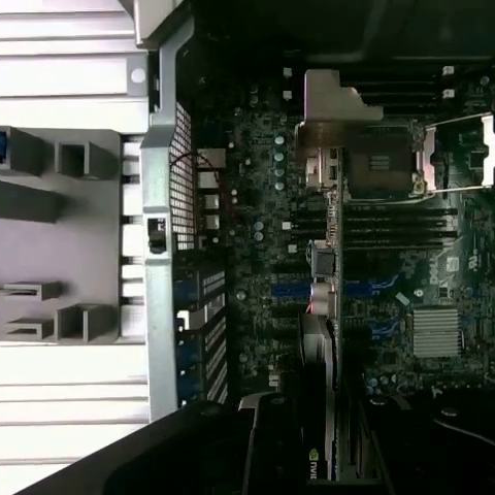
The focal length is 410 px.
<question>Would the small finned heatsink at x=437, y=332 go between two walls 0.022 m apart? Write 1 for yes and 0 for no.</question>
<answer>0</answer>
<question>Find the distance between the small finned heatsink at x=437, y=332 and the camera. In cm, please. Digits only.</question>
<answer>37.5</answer>
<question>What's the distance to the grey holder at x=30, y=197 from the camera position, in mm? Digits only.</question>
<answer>355</answer>
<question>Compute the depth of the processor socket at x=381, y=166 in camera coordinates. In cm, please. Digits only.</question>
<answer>37.5</answer>
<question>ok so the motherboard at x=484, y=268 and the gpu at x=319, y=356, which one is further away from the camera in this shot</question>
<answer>motherboard</answer>
